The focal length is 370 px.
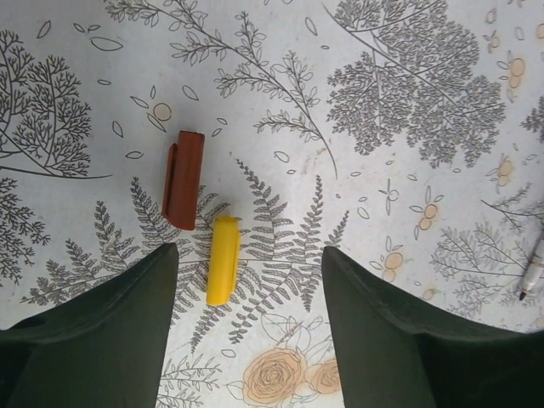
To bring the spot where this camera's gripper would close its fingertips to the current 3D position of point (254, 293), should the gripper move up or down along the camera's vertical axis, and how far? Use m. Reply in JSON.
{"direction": "down", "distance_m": 0.027}

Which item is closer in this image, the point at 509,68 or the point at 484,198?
the point at 509,68

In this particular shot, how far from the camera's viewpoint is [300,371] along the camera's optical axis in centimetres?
21.8

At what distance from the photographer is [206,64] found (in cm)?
15.2

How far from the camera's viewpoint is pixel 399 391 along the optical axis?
7.3 centimetres

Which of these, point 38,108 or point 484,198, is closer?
point 38,108

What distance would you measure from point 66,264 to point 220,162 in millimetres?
80

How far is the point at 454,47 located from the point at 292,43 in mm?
93

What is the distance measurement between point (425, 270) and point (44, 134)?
0.219 meters

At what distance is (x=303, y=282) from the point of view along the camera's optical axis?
0.658ft

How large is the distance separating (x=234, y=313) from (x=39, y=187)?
0.355 ft

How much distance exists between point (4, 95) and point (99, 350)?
109 mm

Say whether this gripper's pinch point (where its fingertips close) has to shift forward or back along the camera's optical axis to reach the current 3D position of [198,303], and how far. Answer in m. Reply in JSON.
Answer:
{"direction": "forward", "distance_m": 0.032}

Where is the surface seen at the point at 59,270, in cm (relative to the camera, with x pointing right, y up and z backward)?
(-9.1, -2.9, -15.2)

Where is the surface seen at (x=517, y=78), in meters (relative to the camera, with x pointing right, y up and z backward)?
(0.143, 0.073, -0.218)

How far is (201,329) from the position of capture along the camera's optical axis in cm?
18.5

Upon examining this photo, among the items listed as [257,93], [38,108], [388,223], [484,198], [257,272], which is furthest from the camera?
[484,198]

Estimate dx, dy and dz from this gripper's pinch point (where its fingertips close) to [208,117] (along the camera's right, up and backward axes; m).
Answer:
(-0.020, 0.058, -0.009)

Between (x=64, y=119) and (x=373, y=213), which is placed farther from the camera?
(x=373, y=213)

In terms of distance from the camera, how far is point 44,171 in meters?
0.140

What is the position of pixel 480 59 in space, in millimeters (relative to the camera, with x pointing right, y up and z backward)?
(114, 79, -204)

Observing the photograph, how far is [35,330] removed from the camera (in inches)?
2.56

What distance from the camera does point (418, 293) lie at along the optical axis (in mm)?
237

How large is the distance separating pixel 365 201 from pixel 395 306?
119mm

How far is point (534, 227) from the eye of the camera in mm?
262

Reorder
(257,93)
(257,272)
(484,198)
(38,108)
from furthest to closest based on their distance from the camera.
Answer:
(484,198), (257,272), (257,93), (38,108)

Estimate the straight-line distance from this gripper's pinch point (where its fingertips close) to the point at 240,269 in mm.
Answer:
39
